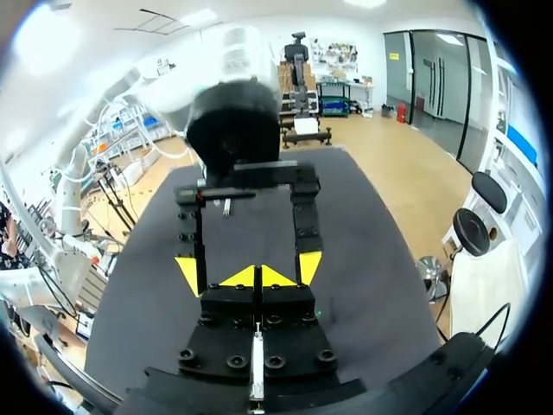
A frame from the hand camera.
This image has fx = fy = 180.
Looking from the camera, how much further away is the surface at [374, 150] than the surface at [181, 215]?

194 centimetres.

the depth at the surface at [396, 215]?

125 centimetres.

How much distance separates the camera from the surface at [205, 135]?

12 centimetres.

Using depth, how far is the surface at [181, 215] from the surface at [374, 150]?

259 centimetres.

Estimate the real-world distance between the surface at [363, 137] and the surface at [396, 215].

165 centimetres.

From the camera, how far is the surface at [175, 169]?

66 centimetres.

